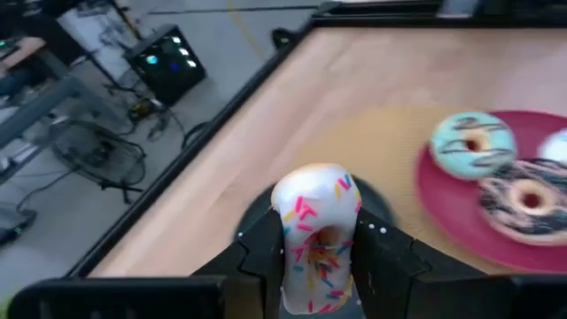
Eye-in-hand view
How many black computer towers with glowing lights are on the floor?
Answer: One
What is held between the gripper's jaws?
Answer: A white donut with colorful sprinkles
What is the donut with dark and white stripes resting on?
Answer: A dark pink plate
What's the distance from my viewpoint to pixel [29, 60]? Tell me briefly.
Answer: The depth at pixel [29, 60] is 1.635 meters.
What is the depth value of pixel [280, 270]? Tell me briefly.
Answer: Pixel [280, 270] lies at roughly 0.085 meters from the camera.
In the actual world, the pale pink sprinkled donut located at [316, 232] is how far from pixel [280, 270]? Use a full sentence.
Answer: The distance separating the pale pink sprinkled donut located at [316, 232] and pixel [280, 270] is roughly 0.016 meters.
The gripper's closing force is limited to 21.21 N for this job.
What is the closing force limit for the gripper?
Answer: 21.21 N
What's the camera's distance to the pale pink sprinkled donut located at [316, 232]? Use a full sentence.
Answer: The depth of the pale pink sprinkled donut located at [316, 232] is 0.091 meters.
